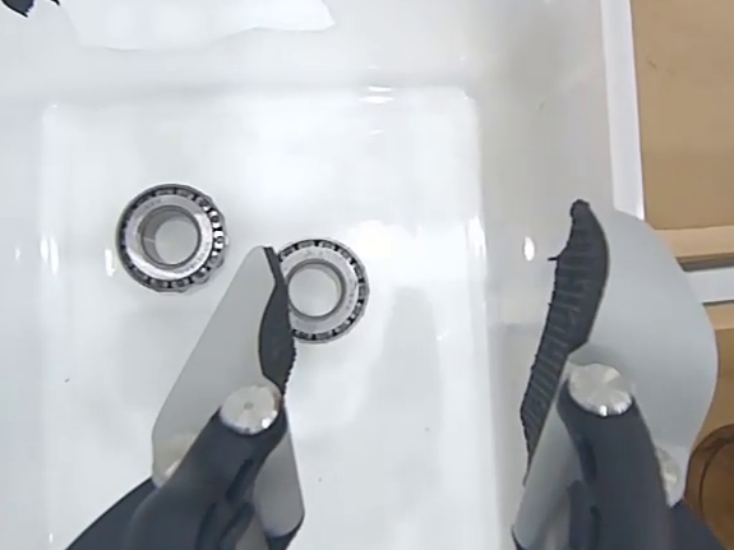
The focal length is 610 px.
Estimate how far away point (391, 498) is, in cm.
23.2
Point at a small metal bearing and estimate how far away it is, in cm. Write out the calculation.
Position in the image: (162, 262)
Opposite edges: (116, 237), (226, 237)
Size in pixels = 226 - 116 = 110 px
Actual size ≈ 3.7 cm
Depth = focal length × actual size / size in pixels = 610 × 3.7 / 110 = 20.5 cm
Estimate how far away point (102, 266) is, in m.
0.225
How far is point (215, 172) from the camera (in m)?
0.232
